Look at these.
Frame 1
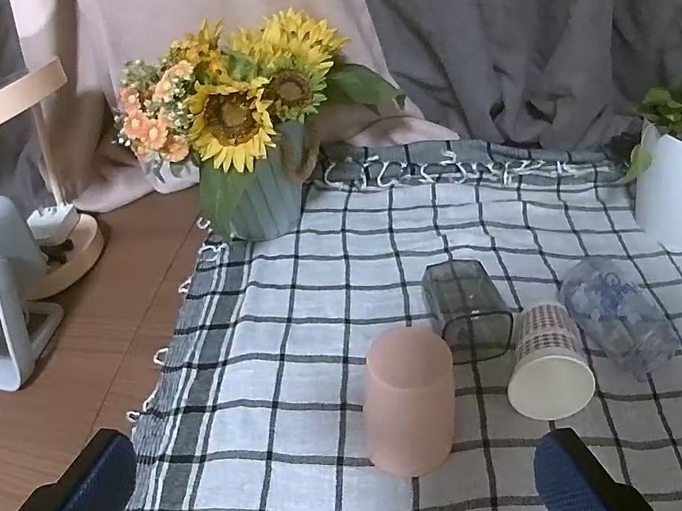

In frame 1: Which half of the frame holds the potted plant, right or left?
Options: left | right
left
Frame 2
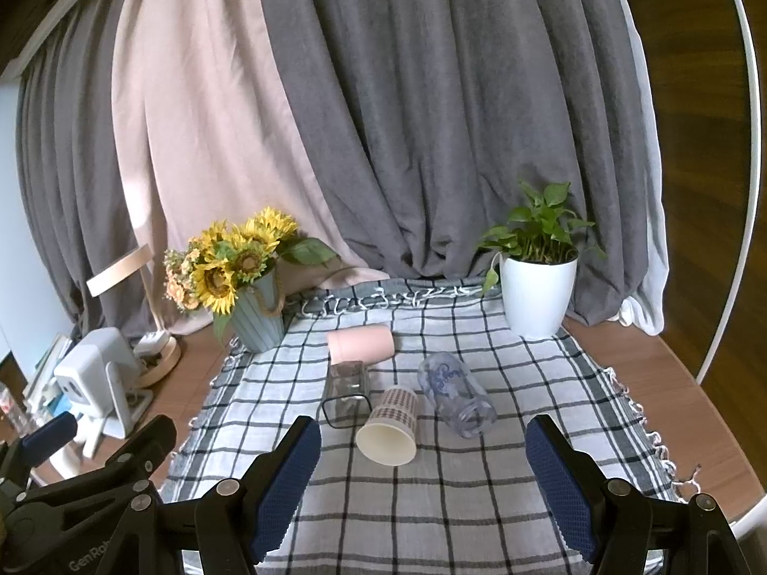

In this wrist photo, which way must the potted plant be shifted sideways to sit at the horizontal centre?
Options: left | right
left
